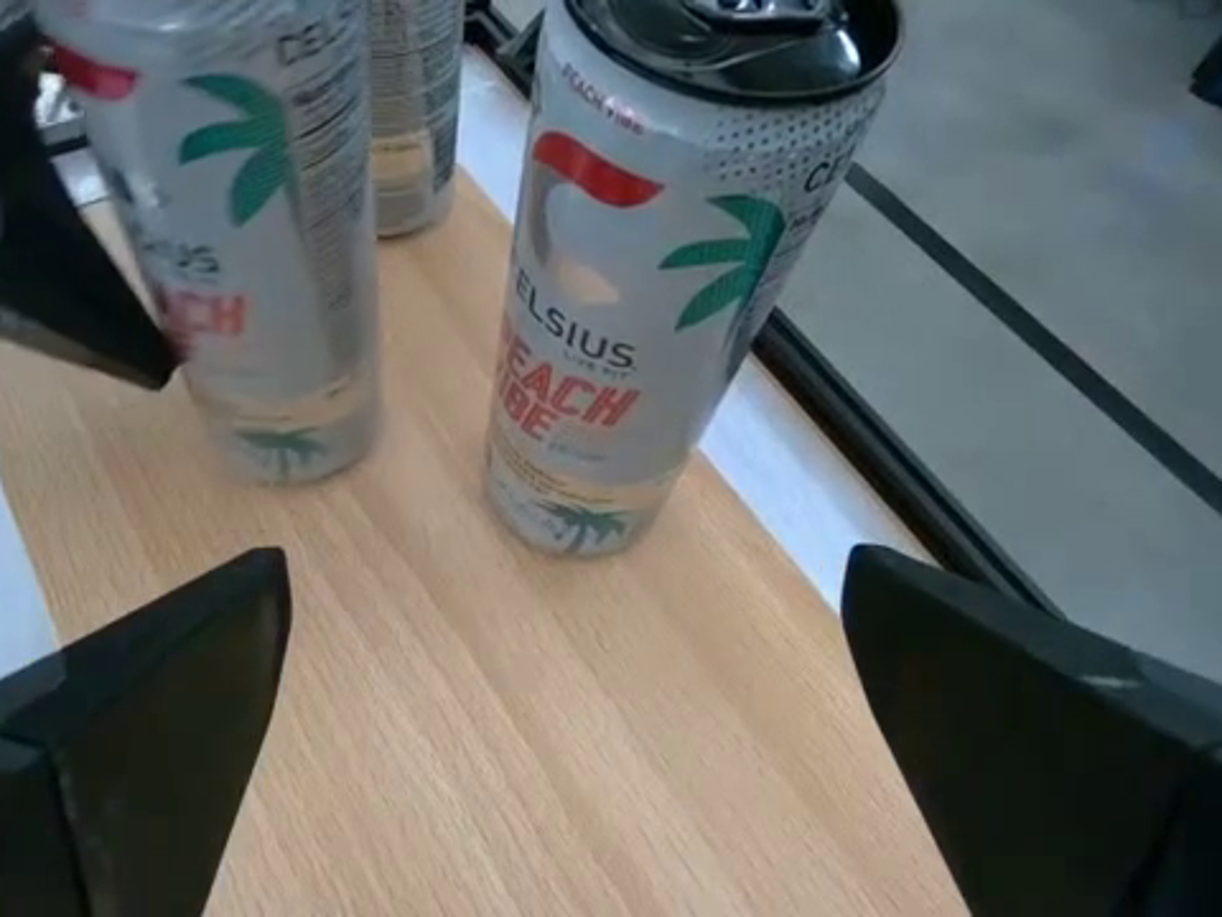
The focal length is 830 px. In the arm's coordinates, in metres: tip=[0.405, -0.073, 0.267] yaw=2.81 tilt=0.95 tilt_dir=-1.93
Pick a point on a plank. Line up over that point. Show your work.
Plank: at (520, 739)
Spot straight below the gripper: (515, 796)
Offset right in the image ≈ 0.001 m
Offset up in the image ≈ 0.014 m
Image right, in the arm's axes = (cos(yaw), sin(yaw)) = (cos(2.81), sin(2.81)) = (-0.946, 0.326)
Image up, in the arm's axes = (-sin(yaw), cos(yaw)) = (-0.326, -0.946)
Move = offset right × image right + offset up × image up = 0.001 × (-0.946, 0.326) + 0.014 × (-0.326, -0.946) = (-0.006, -0.013) m
Goal = tip + move = (0.405, -0.073) + (-0.006, -0.013) = (0.399, -0.086) m
Distance to move = √((-0.006)² + (-0.013)²) = 0.014 m
Lined up to begin with (within 0.02 m)? 0.014 < 0.02, so yes
